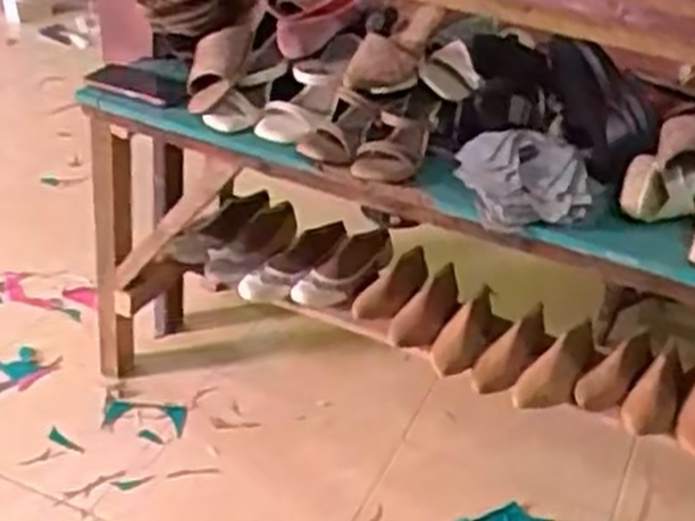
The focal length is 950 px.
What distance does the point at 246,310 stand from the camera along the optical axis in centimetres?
213.1

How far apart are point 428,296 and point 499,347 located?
0.16 metres

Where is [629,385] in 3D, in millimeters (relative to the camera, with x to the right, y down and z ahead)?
(475, 211, 1585)

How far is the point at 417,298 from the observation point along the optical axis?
5.743 feet

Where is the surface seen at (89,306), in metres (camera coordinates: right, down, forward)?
(-0.584, 0.103, 2.178)

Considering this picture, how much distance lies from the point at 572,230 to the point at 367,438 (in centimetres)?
68.5

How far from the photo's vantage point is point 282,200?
6.138ft

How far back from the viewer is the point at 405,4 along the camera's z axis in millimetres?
1554

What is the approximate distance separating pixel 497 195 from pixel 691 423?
24.81 inches

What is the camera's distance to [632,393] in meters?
1.58

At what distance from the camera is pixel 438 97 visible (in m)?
1.45

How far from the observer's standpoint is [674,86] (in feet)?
4.78

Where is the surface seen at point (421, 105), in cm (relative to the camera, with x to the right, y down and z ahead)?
(11.6, -24.3, 148.3)

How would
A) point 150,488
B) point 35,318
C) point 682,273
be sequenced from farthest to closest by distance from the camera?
point 35,318 > point 150,488 > point 682,273

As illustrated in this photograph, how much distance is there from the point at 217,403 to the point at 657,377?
821 millimetres

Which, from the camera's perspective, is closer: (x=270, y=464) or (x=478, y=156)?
(x=478, y=156)

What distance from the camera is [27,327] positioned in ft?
6.63

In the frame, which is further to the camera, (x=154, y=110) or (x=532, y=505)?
(x=532, y=505)

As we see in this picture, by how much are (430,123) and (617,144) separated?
28.2 centimetres

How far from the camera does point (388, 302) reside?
1.77 meters

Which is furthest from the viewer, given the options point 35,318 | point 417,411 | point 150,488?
point 35,318

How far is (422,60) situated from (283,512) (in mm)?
800

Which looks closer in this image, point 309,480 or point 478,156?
point 478,156
